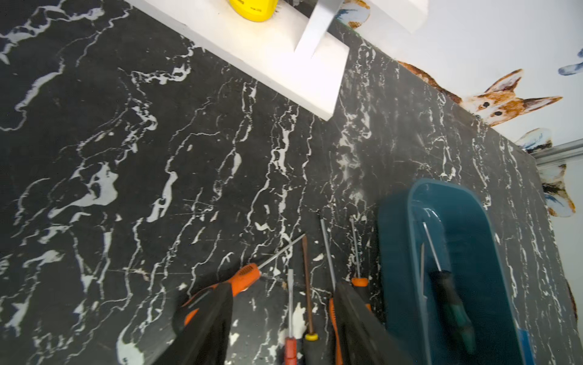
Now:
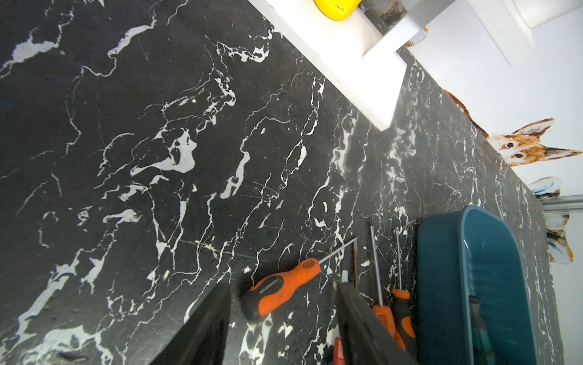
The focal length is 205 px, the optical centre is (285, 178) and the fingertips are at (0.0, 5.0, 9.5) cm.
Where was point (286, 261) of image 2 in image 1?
[225, 271]
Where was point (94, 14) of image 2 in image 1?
out of view
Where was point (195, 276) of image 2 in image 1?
[126, 302]
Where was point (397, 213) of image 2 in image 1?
[353, 200]
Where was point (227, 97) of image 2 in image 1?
[148, 123]
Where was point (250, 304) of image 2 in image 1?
[178, 320]
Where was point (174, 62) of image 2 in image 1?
[86, 101]
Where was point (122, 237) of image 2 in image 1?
[45, 277]
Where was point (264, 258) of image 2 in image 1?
[200, 272]
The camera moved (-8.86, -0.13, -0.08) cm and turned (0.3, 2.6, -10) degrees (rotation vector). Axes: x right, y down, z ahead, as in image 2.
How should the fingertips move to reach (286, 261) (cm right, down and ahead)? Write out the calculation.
In image 1: (225, 271)
Lens distortion: small
Corrected for the turn = (225, 271) rotated by (-0.3, -2.6, 10) degrees = (199, 261)
Disparity in x = 199 - 286 = -87 px
Pixels from centre = 199 - 285 = -86 px
Depth = (focal length * move right - pixels from centre * move ahead) / disparity = (205 * (-8.86) - (-86) * (-0.08)) / (-87) = (-1816.3 - 6.88) / (-87) = -1823.18 / (-87) = 21.0 cm
Right of the camera ~ 0.1 cm
Down from the camera ~ 8.0 cm
Offset = (right, down, depth) - fingertips = (0.1, 8.0, 21.0) - (0.0, 5.0, 9.5) = (0.1, 3.0, 11.5) cm
Would closing now pinch that exact spot? no
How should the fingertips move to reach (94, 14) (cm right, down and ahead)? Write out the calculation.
In image 1: out of view, so can't triangulate
Depth ~ 18.1 cm
Right of the camera ~ -17.0 cm
Down from the camera ~ -13.7 cm
Offset = (right, down, depth) - fingertips = (-17.0, -13.7, 18.1) - (0.0, 5.0, 9.5) = (-17.0, -18.7, 8.6) cm
Would closing now pinch that exact spot? no
